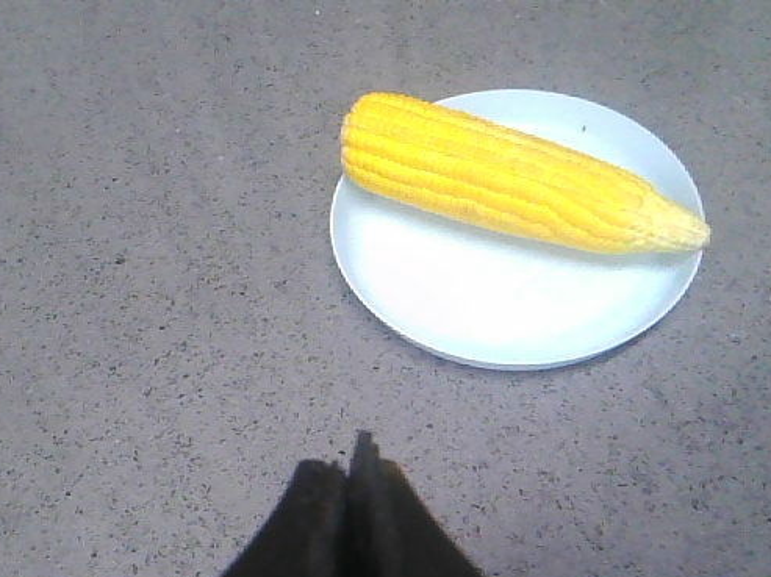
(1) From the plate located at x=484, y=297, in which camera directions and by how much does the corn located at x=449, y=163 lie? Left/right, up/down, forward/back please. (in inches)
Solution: 0.7 to the left; 2.5 up; 0.5 back
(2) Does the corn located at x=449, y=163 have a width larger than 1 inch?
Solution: Yep
